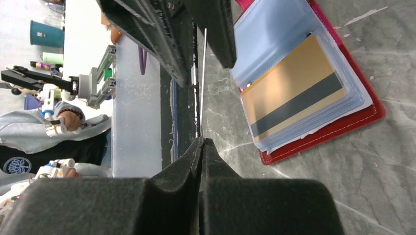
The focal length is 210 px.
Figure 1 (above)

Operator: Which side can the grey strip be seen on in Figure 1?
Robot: Right
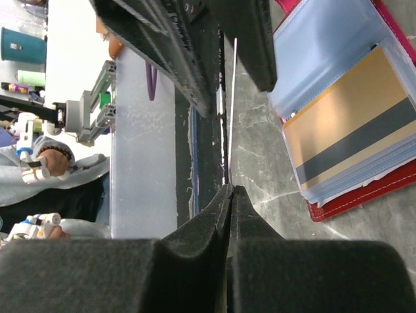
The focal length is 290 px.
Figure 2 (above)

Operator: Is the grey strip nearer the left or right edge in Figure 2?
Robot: Right
